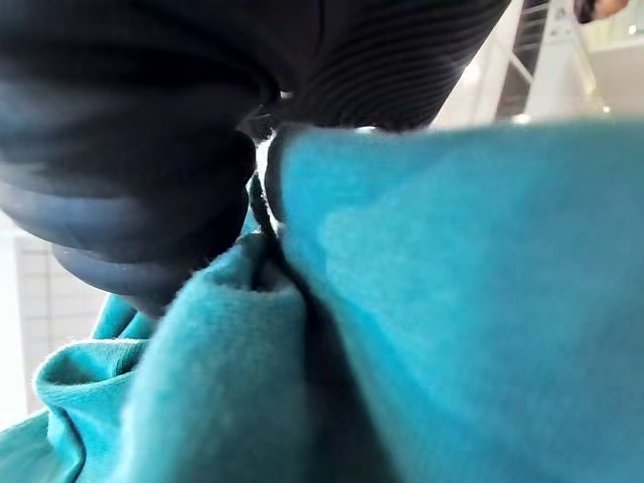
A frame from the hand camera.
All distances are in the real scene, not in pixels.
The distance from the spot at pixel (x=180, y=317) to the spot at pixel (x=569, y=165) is 58 mm.
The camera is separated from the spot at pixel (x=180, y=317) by 51 mm.
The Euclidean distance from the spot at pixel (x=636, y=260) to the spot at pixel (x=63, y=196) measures 101 mm.
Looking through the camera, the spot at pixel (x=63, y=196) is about 69 mm away.
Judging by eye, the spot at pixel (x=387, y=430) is 46 mm from the camera.
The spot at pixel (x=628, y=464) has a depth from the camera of 30 mm.
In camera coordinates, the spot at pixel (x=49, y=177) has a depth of 65 mm.
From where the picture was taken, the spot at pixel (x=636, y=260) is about 34 mm away.
